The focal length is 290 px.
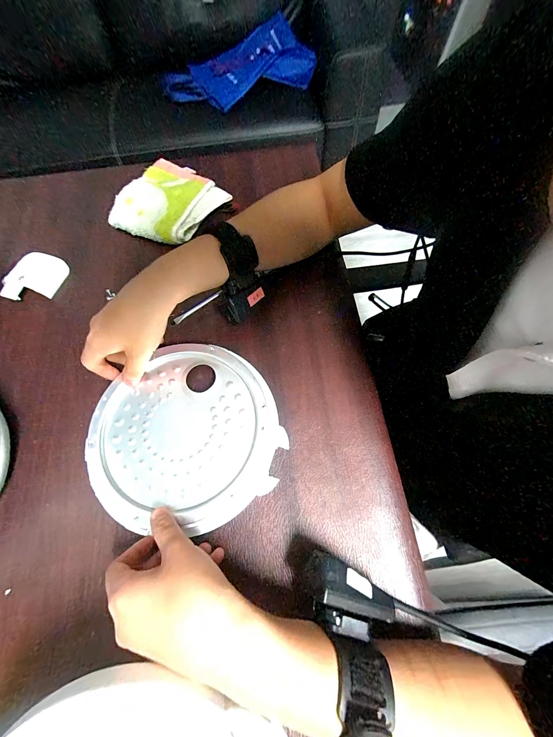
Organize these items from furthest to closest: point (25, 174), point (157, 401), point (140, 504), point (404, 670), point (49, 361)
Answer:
point (25, 174) > point (49, 361) > point (157, 401) > point (140, 504) > point (404, 670)

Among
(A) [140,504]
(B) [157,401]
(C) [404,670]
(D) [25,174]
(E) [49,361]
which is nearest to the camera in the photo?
(C) [404,670]

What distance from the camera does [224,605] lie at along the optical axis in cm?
18.1

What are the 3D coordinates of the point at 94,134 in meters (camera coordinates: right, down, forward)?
(-0.276, -0.355, 0.432)

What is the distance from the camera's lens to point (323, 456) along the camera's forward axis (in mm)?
297

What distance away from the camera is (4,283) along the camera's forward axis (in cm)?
38.9

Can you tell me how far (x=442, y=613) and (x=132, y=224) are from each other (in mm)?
654

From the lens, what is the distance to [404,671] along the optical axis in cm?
18.8

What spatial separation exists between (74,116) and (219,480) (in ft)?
1.76

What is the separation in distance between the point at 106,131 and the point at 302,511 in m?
0.61

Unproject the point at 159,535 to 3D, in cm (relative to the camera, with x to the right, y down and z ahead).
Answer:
(-9.5, 13.6, 23.2)

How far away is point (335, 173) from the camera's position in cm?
31.9

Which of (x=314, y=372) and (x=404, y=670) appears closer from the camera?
(x=404, y=670)

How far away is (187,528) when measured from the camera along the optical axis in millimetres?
262

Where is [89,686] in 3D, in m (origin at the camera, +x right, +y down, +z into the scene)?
(-0.115, 0.196, 0.176)

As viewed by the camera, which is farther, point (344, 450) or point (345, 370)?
point (345, 370)

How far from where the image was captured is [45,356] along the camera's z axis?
35.4cm

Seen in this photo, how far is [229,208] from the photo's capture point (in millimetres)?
444

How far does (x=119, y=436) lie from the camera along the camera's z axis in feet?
1.00

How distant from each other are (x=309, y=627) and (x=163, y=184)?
21.38 inches

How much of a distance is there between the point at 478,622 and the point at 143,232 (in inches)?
25.81

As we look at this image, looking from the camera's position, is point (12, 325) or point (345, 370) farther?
point (12, 325)

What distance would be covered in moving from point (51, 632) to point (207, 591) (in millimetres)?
195
